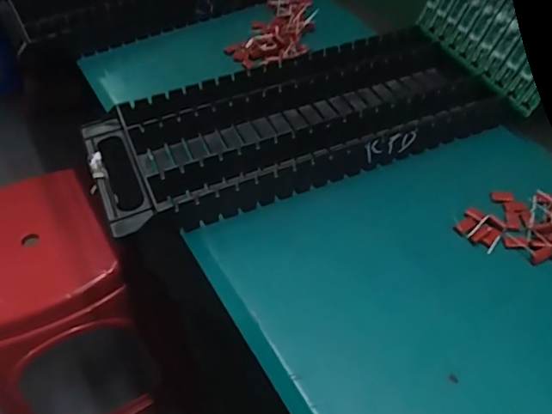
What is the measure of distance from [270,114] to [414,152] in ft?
0.430

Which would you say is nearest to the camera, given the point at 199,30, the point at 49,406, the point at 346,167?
the point at 346,167

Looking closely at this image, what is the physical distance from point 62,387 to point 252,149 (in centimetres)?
83.9

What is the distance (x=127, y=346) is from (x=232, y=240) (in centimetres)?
78.3

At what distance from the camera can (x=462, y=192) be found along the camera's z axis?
16.34 inches

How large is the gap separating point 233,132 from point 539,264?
0.268 metres

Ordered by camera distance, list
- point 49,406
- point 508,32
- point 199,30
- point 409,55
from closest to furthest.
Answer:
point 409,55 < point 199,30 < point 508,32 < point 49,406

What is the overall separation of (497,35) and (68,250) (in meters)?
0.655

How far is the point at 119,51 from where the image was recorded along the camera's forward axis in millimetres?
572

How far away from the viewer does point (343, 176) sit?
17.09 inches

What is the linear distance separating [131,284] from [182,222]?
0.433 m

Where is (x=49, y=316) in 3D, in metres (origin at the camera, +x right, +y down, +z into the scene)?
(-0.307, 0.149, 0.722)

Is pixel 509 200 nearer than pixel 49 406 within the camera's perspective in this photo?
Yes

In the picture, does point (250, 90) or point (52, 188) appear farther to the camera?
point (52, 188)

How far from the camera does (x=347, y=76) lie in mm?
491

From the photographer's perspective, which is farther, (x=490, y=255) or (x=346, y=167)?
(x=346, y=167)

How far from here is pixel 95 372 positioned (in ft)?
3.520

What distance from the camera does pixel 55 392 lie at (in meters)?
1.028

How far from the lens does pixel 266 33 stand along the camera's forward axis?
565 millimetres

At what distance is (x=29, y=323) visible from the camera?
2.346ft

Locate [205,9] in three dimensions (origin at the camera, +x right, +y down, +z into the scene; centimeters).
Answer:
(-8.2, -22.9, 61.5)

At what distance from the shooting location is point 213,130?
1.530ft

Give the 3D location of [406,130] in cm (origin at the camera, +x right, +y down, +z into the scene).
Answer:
(10.4, -6.1, 42.6)
